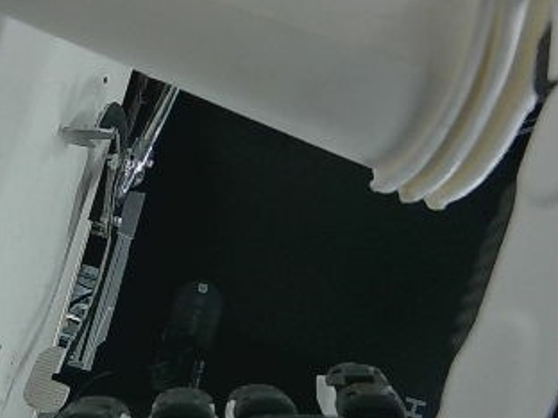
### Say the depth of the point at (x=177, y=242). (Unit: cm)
About 71.7 centimetres from the camera.

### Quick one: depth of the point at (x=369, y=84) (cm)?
It's roughly 15.5 centimetres from the lens.

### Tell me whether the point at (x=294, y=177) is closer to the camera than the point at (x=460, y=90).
No

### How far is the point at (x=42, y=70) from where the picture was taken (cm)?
The camera is 28.8 centimetres from the point at (x=42, y=70).

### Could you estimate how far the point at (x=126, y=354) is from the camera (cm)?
71.9 centimetres, roughly.

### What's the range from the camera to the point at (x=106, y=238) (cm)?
Approximately 50.4 centimetres.

